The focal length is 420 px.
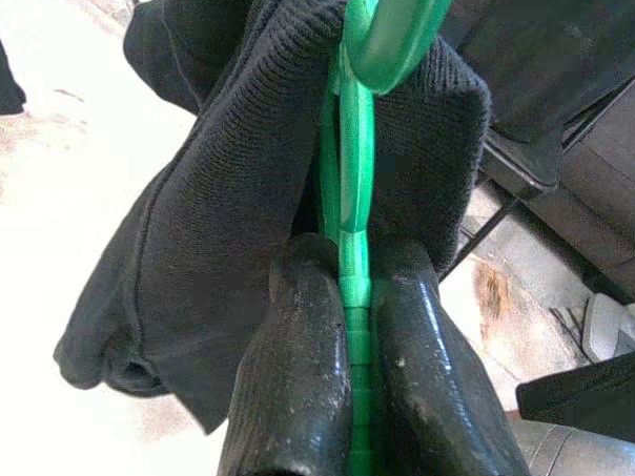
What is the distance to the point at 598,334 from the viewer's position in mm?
1126

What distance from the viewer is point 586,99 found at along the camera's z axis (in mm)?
720

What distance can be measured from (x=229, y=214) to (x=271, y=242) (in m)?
0.015

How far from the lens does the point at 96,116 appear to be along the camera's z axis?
0.851m

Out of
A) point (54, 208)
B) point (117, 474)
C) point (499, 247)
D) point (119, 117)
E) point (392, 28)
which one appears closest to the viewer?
point (392, 28)

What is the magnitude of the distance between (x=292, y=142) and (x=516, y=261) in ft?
4.060

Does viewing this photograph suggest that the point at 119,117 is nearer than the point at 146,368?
No

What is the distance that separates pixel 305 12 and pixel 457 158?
4.1 centimetres

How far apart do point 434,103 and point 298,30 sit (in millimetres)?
28

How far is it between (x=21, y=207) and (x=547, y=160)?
95.2cm

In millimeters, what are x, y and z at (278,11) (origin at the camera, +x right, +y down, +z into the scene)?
(-8, -46, 84)

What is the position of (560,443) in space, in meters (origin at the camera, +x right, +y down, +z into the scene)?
(0.188, 0.159, 0.324)

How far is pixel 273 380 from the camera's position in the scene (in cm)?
5.7

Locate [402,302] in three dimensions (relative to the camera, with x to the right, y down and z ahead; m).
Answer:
(0.014, 0.011, 0.069)

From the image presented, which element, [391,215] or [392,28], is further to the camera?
[391,215]

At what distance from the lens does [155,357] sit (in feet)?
0.690

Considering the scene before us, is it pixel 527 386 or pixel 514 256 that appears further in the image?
pixel 514 256

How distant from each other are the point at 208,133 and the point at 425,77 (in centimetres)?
5.2

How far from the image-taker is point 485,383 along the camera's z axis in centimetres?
6.0

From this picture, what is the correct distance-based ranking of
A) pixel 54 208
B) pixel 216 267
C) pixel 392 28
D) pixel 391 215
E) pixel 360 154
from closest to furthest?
pixel 392 28 < pixel 360 154 < pixel 391 215 < pixel 216 267 < pixel 54 208

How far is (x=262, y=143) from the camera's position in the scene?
9.5 cm

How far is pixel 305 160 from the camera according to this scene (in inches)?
3.87

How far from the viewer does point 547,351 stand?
1075mm
